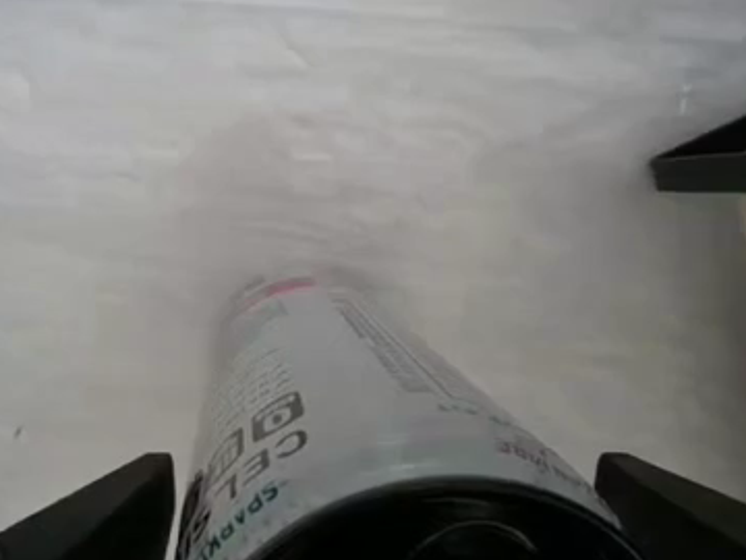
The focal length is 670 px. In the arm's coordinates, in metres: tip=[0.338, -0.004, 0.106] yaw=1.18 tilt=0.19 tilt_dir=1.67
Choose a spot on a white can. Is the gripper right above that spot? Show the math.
White can: at (284, 544)
Where the gripper would land: (378, 479)
Offset right in the image ≈ -0.020 m
Offset up in the image ≈ 0.011 m, after correcting for the viewing angle (in raw pixels, the point is below the landing spot)
Image right, in the arm's axes = (cos(yaw), sin(yaw)) = (cos(1.18), sin(1.18)) = (0.381, 0.925)
Image up, in the arm's axes = (-sin(yaw), cos(yaw)) = (-0.925, 0.381)
Move = offset right · image right + offset up · image up = -0.020 · (0.381, 0.925) + 0.011 · (-0.925, 0.381) = (-0.018, -0.014) m
Target = tip + move = (0.338, -0.004) + (-0.018, -0.014) = (0.320, -0.018) m
Distance to move = √((-0.018)² + (-0.014)²) = 0.023 m
Lined up (within 0.02 m)? 0.023 ≥ 0.02, so no
